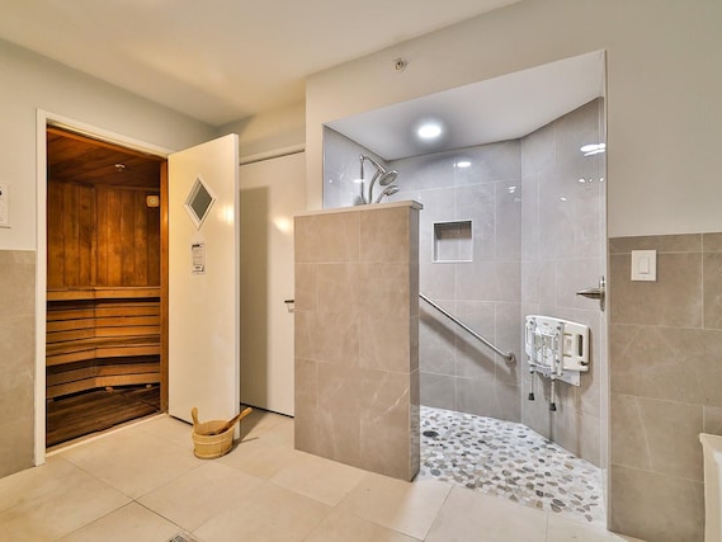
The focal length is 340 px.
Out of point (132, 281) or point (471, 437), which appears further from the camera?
point (132, 281)

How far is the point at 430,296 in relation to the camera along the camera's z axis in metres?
2.90

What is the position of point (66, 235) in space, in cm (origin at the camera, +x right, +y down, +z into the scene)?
(-310, -37, 360)

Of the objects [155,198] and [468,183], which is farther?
[155,198]

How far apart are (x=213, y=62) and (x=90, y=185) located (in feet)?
8.71

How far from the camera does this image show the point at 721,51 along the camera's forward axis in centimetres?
128

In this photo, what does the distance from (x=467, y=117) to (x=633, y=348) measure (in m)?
1.57

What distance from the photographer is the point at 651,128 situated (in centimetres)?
138

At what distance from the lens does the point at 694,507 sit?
4.29ft

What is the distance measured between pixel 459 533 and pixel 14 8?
315 centimetres

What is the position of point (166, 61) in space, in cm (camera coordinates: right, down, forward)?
(-120, -129, 211)

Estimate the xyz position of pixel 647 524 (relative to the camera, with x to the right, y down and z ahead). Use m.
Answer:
(1.15, 1.02, 1.37)

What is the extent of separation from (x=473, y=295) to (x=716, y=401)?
153cm

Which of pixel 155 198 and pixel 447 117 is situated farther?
pixel 155 198

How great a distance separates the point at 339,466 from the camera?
1.94 metres

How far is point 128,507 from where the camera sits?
5.19ft

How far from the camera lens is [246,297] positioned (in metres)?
2.88

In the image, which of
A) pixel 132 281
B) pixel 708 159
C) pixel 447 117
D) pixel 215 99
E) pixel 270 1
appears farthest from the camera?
pixel 132 281

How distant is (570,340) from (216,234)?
2374mm

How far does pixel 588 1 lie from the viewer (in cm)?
149

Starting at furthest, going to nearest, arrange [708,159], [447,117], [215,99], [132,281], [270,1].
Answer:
[132,281] > [215,99] > [447,117] > [270,1] > [708,159]

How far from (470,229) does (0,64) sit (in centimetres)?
309

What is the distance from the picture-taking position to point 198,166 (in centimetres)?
246
